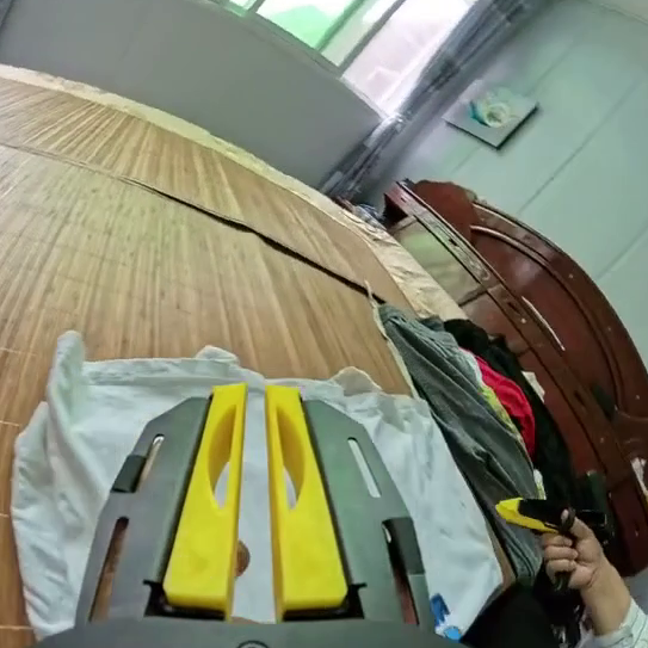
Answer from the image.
camera depth of the point at <519, 230> (cm): 212.7
nearer to lens (the point at <340, 344> / the point at <383, 113>): point at <340, 344>
closer: the point at <195, 600> or the point at <407, 365>: point at <195, 600>
camera depth of the point at <16, 251> (cm): 35.7
Distance (the point at <16, 251>, the point at <340, 344>) (cm): 68.4
